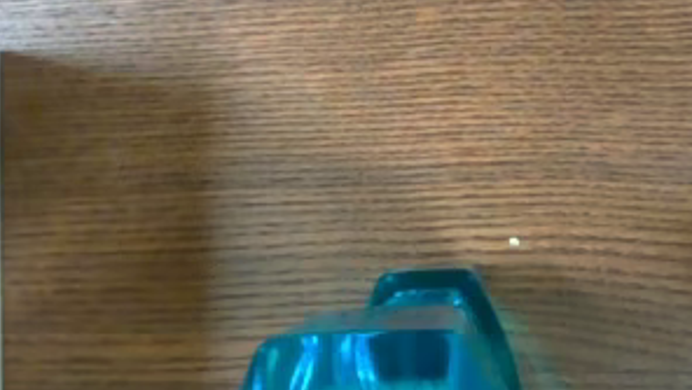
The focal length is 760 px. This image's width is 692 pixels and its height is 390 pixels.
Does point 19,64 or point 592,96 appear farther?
point 19,64

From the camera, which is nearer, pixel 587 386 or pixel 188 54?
pixel 587 386

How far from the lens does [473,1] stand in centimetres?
19.9

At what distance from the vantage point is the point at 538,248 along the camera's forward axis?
0.193m

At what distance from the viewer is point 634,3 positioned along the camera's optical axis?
7.55 inches

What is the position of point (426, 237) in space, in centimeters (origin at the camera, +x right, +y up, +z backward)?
(2.1, -1.1, -19.8)

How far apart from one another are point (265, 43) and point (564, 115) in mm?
82

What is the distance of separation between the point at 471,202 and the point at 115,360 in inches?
4.18

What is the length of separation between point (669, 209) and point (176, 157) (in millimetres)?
131

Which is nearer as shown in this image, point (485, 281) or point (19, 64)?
point (485, 281)

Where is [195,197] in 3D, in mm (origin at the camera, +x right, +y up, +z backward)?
(-40, -1, -210)

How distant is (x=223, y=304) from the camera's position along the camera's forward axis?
0.207m

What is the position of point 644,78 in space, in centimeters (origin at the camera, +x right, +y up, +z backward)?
(7.7, 3.0, -19.1)

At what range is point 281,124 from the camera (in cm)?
20.6

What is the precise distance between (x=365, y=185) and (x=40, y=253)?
0.304 ft

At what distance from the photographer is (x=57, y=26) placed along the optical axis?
218 millimetres

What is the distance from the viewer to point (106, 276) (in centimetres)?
21.3

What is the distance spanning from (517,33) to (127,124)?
0.354 ft

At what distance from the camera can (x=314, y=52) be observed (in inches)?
8.09

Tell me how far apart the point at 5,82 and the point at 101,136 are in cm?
3.2

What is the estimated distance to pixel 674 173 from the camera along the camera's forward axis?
0.188 meters
